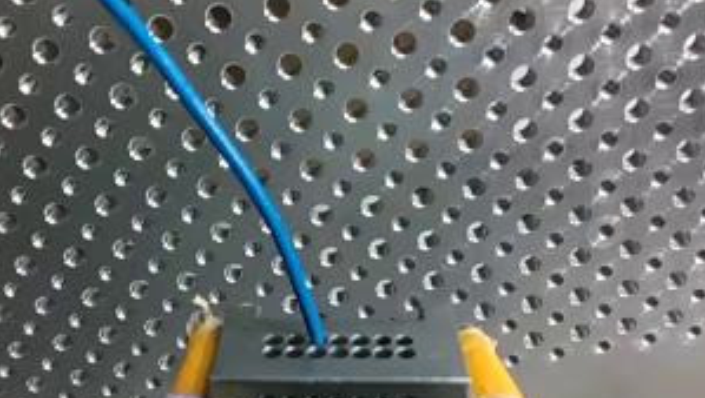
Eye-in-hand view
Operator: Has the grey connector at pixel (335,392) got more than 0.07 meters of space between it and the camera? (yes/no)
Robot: Yes
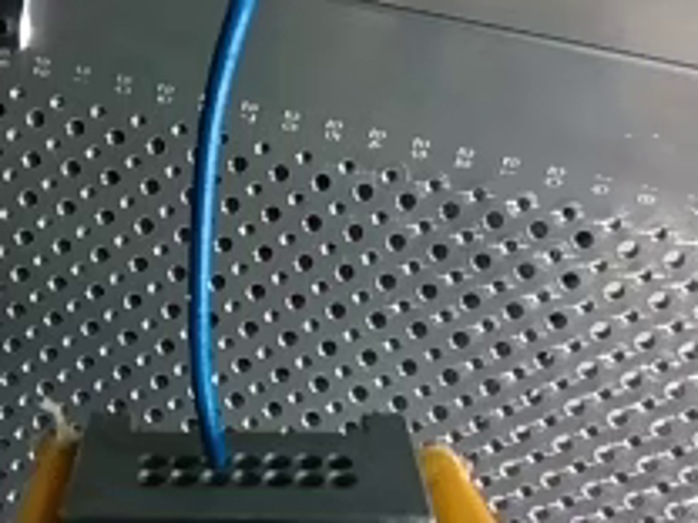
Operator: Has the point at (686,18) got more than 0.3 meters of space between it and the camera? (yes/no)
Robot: Yes
